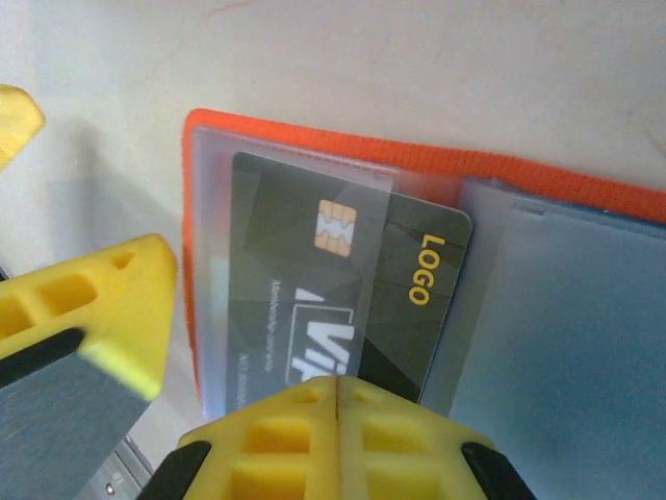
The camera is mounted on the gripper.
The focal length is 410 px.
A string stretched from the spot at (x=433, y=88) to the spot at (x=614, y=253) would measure 5 cm.
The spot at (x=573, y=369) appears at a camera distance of 8 cm.
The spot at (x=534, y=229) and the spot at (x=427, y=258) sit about 2 cm from each other.
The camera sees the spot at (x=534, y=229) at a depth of 7 cm.
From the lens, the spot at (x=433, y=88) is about 8 cm away.
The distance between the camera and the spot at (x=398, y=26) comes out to 8 cm.
